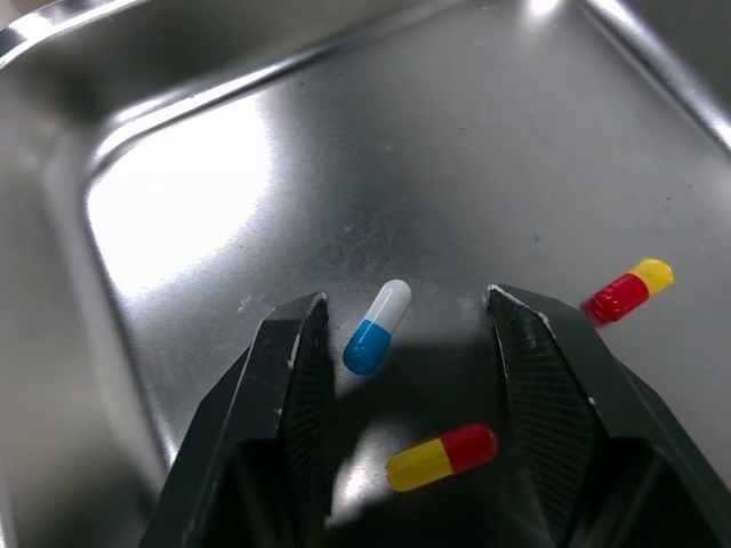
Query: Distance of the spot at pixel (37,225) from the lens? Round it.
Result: about 0.11 metres
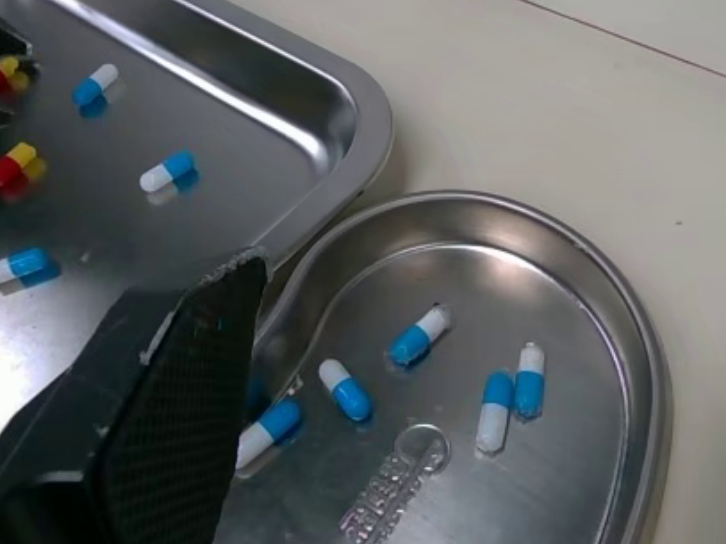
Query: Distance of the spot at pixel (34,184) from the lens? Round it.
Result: about 0.27 metres
